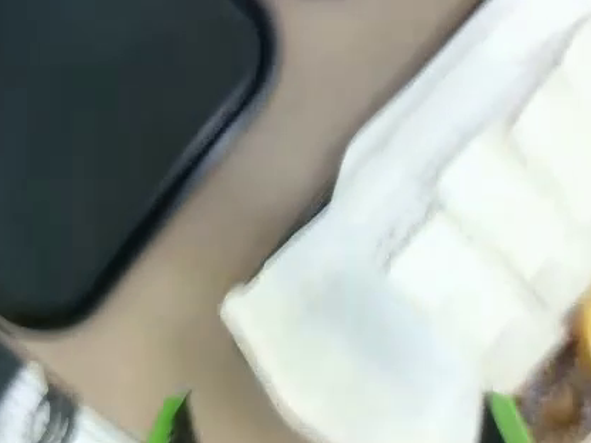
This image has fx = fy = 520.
| depth to the surface at [193, 362] | 28.1 cm |
| the surface at [367, 429] distance from viewpoint | 26.7 cm |
| camera range to the surface at [414, 335] | 26.5 cm |
| estimated 3D distance, the surface at [256, 183] to the surface at [414, 335] | 11.6 cm |
| the surface at [385, 13] distance to camera | 26.2 cm |
| the surface at [567, 115] camera range | 25.2 cm |
| lens-to-surface at [256, 183] distance | 27.0 cm |
| the surface at [310, 331] depth value | 26.4 cm |
